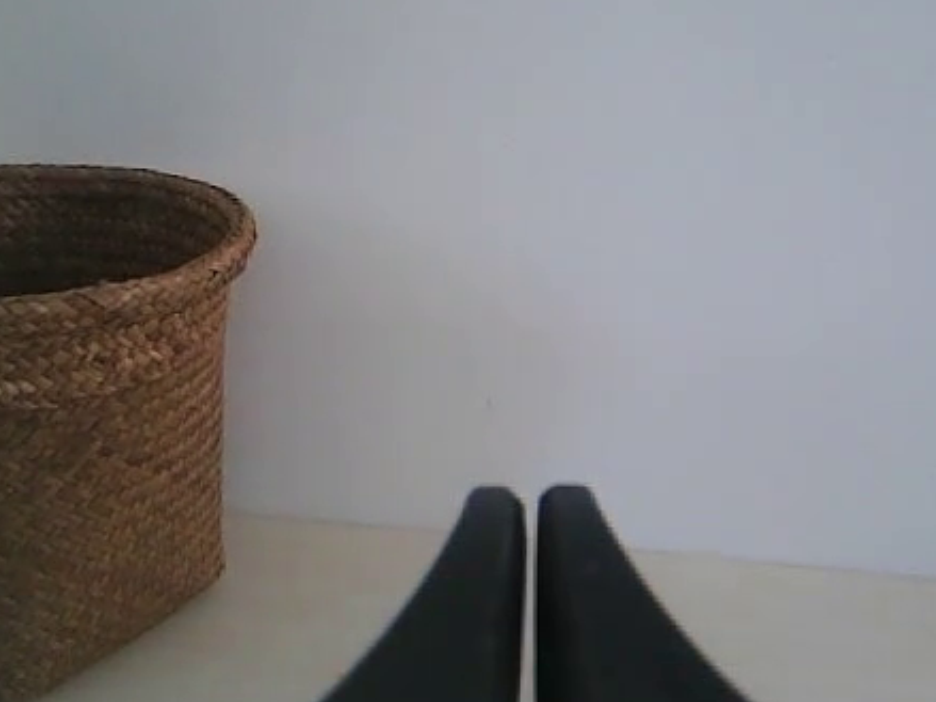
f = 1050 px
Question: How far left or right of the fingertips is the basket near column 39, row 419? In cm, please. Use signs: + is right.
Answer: -23.1

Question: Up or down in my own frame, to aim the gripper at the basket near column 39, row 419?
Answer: down

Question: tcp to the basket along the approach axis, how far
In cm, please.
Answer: 33.8

